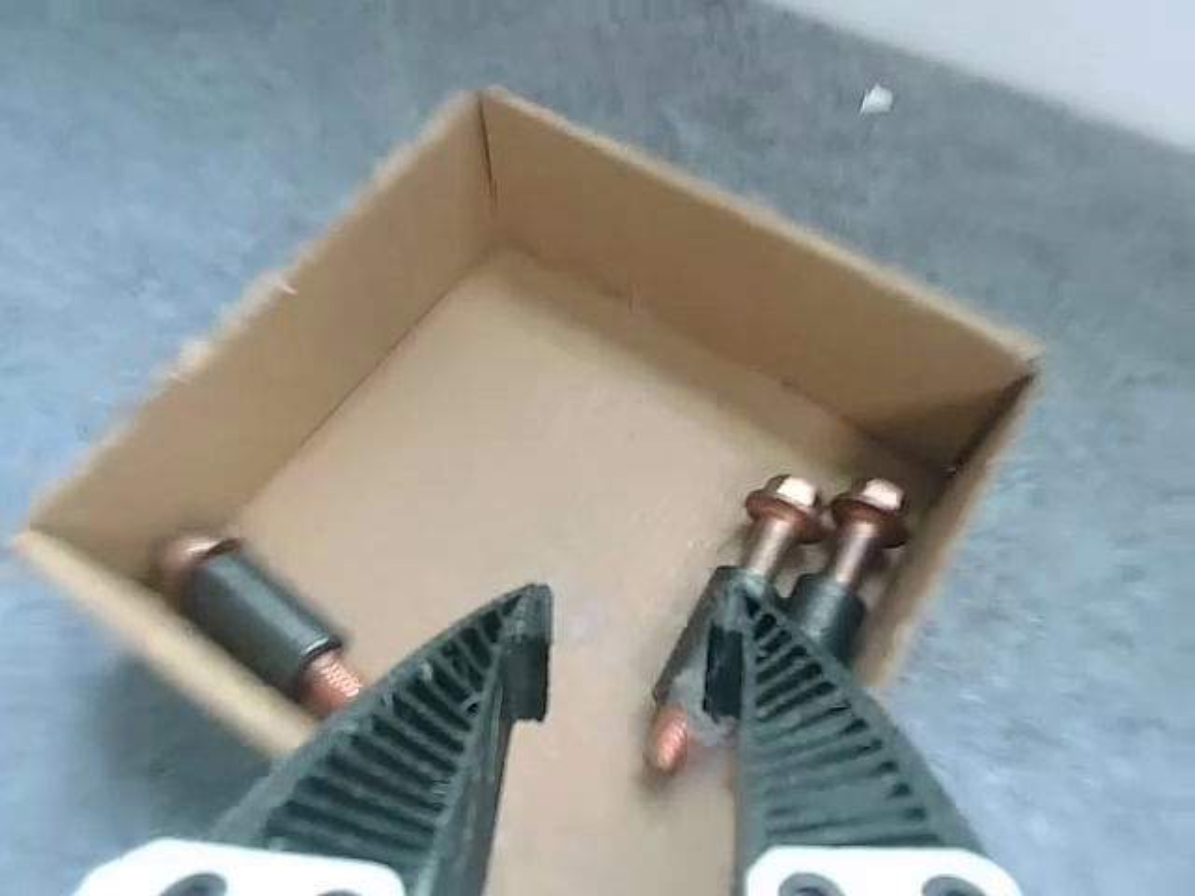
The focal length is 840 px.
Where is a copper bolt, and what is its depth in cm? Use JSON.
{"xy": [869, 512], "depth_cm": 20.1}
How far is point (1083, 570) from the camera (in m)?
0.22
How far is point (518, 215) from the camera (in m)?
0.25
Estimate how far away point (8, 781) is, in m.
0.19
